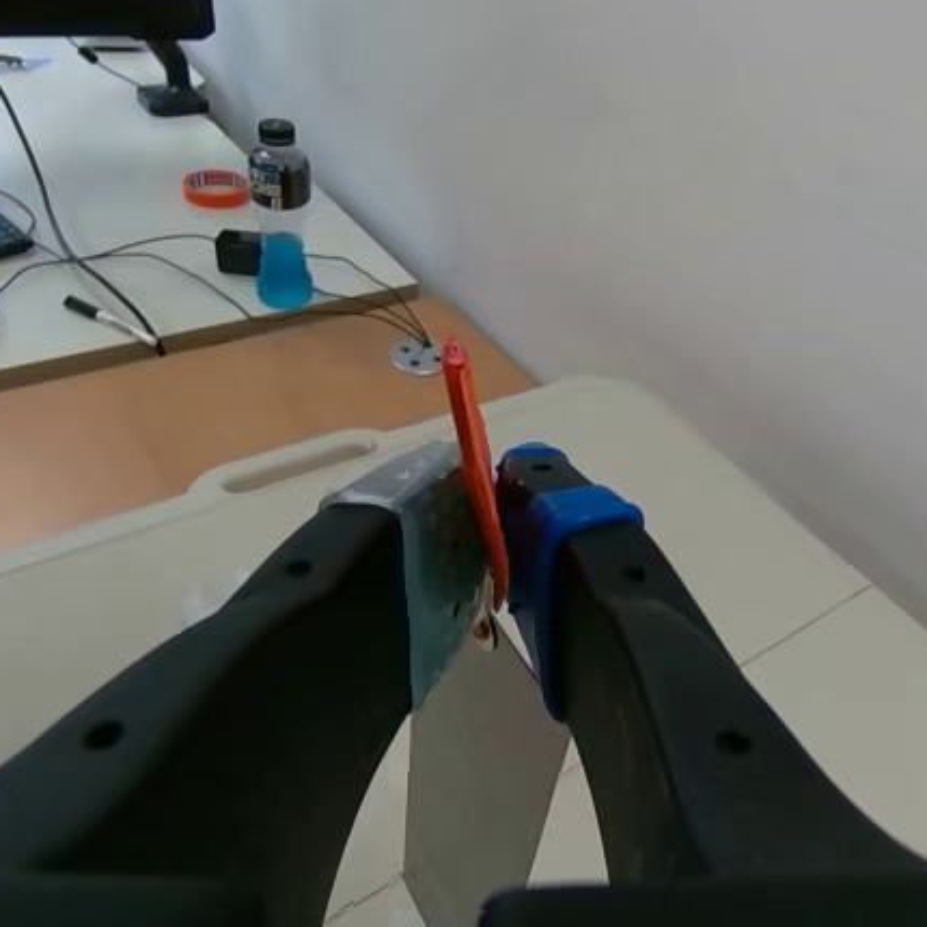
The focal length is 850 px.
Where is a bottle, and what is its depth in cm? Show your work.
Location: (281, 169)
Edges: (276, 118), (289, 308)
Size in pixels = sqrt((289 - 276)^2 + (308 - 118)^2) = 190 px
Real size: about 22.7 cm
Distance from the camera = focal length * real size / size in pixels = 850 * 22.7 / 190 = 101.6 cm
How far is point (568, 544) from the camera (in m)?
0.099
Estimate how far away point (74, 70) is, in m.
1.510
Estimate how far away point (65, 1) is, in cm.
113.7
